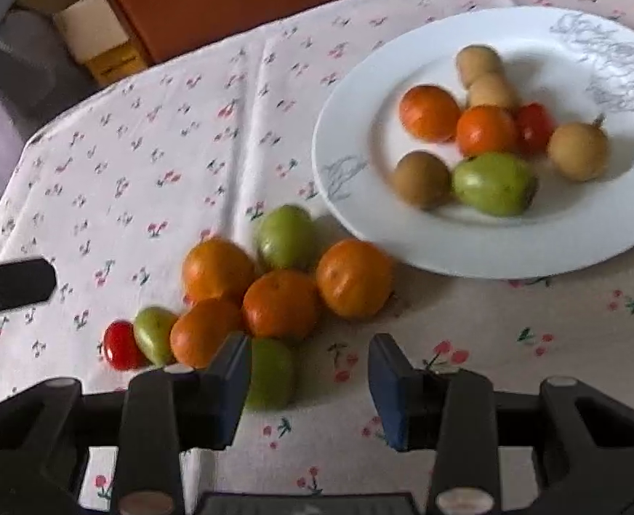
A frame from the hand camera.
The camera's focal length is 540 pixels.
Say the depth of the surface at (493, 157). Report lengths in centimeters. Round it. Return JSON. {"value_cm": 22}
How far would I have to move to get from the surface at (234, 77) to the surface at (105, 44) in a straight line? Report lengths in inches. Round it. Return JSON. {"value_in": 11}
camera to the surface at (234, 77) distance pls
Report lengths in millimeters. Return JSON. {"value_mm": 394}
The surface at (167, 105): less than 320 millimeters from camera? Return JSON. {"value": false}
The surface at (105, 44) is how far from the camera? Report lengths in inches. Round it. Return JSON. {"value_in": 22}
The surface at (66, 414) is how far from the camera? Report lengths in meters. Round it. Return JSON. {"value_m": 0.08}
